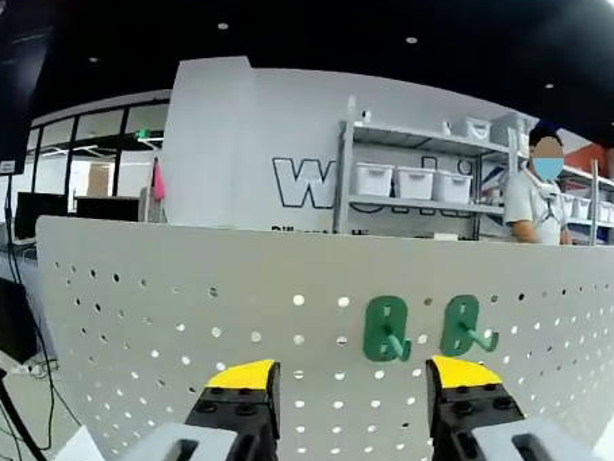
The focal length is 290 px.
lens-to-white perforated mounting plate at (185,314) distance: 16.6 cm
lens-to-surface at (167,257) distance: 16.3 cm
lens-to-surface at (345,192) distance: 204.1 cm
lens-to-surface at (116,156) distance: 314.9 cm
